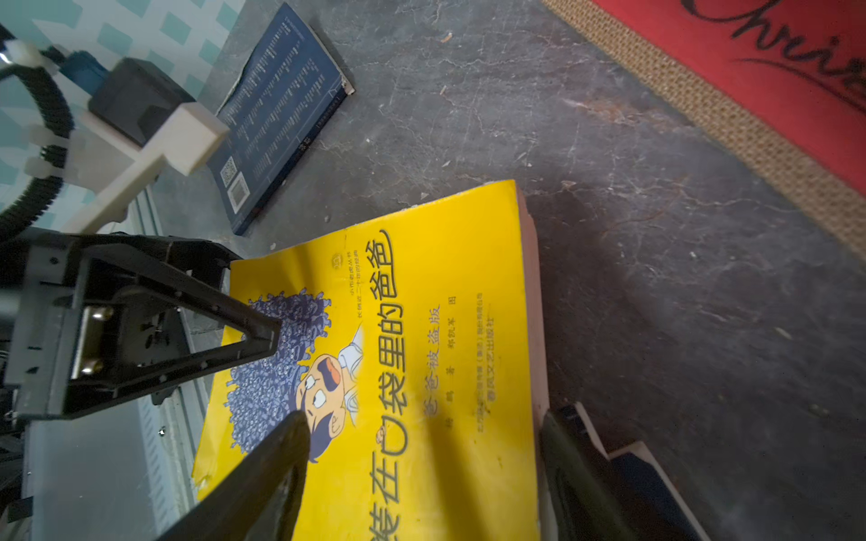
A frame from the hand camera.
The gap from the gripper tips to the dark blue book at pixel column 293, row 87 is around 31.9 cm.
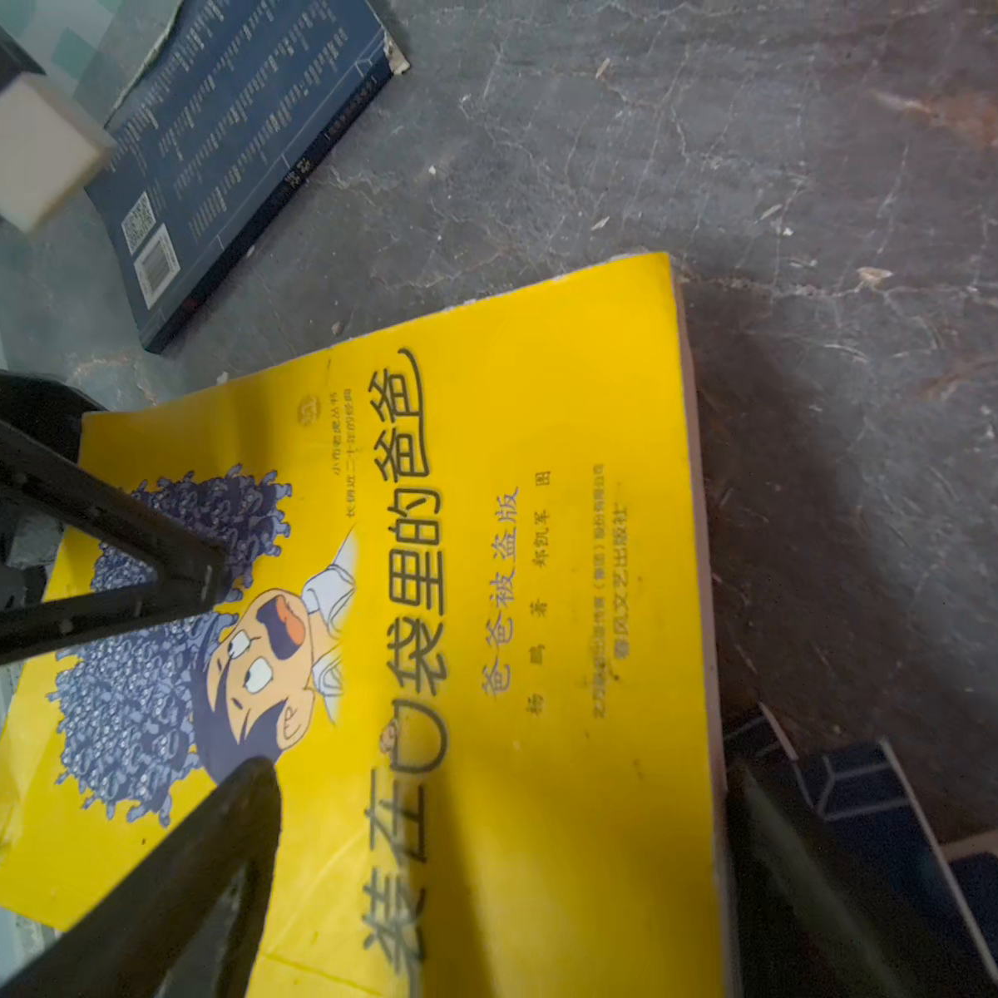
The gap from the gripper tips to the dark blue book at pixel column 264, row 74 is around 31.5 cm.
